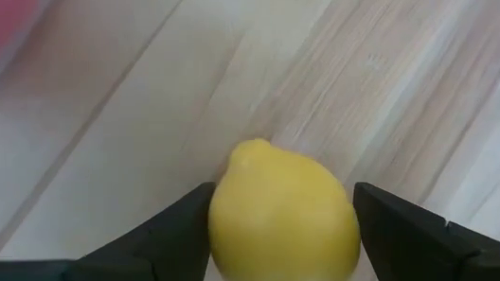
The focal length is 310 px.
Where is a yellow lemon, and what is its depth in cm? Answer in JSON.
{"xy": [285, 230], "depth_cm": 7.3}
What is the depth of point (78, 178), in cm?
10.1
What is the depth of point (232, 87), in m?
0.108
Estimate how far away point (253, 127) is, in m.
0.110
